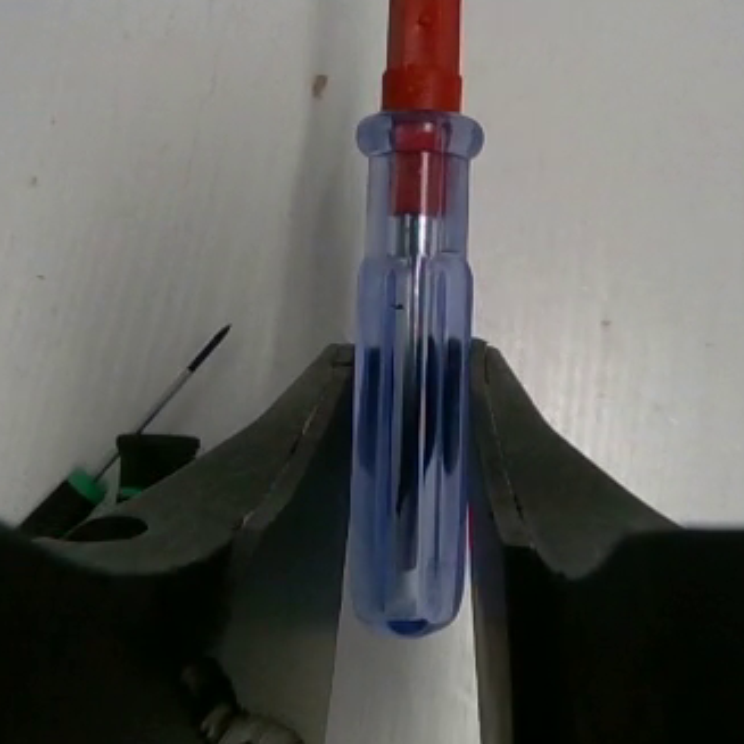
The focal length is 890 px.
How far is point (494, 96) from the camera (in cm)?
24.9
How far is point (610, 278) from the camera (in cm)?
24.1
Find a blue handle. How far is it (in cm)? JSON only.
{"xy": [412, 346], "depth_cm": 13.2}
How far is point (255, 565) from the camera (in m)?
0.060
